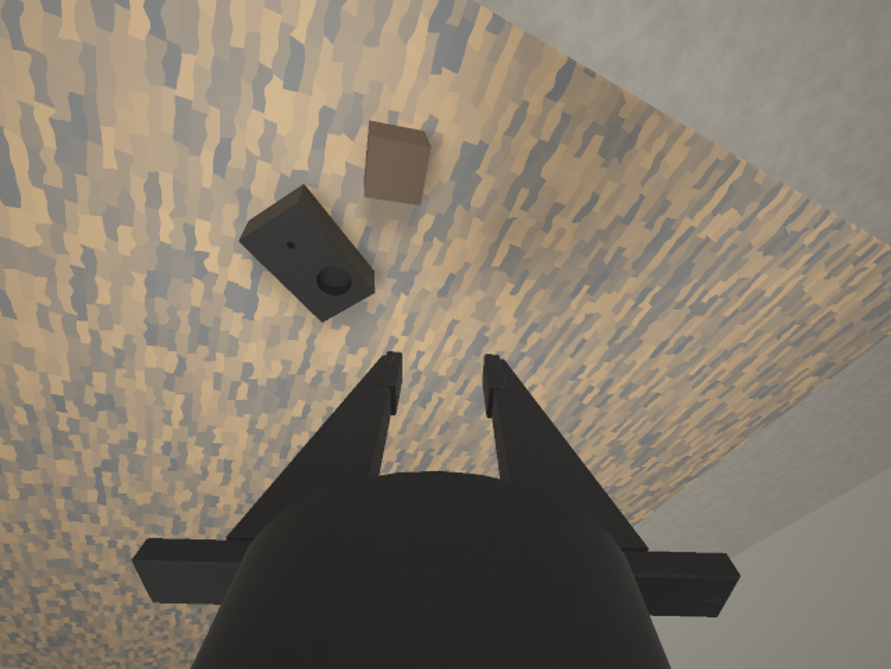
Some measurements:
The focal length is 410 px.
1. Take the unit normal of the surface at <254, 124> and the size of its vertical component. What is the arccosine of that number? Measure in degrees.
approximately 0 deg
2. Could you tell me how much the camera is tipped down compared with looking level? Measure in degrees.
approximately 49 deg
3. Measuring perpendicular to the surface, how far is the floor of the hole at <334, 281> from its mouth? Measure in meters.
approximately 0.012 m
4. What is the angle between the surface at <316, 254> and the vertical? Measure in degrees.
approximately 90 deg
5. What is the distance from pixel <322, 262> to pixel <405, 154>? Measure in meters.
approximately 0.100 m
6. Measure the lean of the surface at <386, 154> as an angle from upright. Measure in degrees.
approximately 90 deg
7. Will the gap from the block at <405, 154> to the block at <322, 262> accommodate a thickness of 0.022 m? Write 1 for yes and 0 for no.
1
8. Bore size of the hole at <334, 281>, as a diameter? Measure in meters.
approximately 0.026 m
